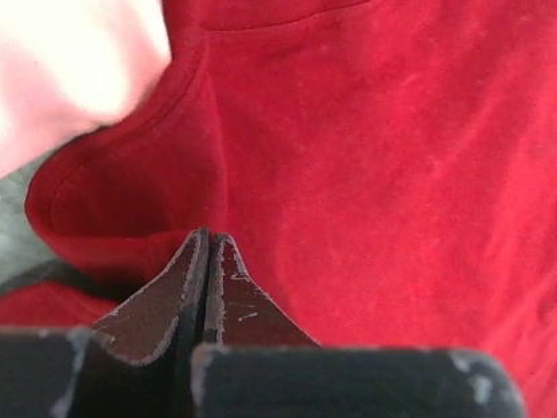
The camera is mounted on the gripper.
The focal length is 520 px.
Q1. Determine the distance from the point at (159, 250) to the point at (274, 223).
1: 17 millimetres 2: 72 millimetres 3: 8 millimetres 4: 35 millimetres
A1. 2

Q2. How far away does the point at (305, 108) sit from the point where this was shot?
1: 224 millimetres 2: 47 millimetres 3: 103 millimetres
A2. 1

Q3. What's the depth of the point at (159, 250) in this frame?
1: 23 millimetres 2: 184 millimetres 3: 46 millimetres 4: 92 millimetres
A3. 2

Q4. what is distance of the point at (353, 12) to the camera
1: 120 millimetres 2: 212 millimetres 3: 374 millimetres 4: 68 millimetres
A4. 2

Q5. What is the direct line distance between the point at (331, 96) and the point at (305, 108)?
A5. 13 millimetres

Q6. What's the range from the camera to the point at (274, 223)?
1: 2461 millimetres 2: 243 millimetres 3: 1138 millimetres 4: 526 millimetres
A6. 2

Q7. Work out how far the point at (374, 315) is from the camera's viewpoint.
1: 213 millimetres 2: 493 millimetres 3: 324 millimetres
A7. 3

